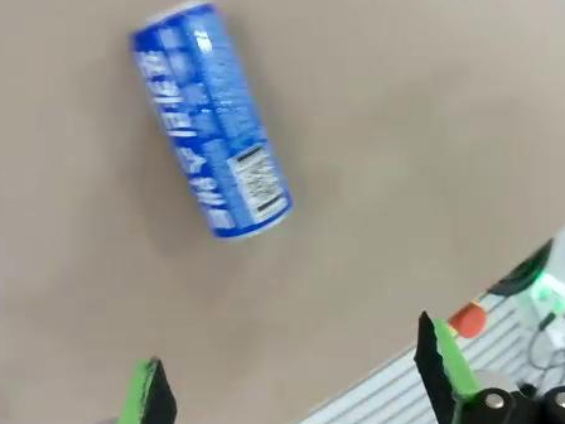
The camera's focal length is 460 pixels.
real length of the can ... 12.9 cm
the can z-depth ... 23.6 cm
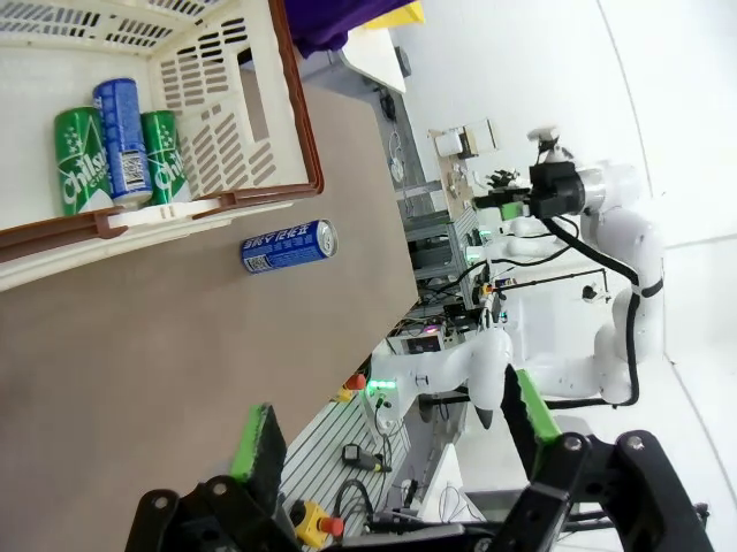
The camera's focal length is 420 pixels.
the standing blue can z-depth ... 53.6 cm
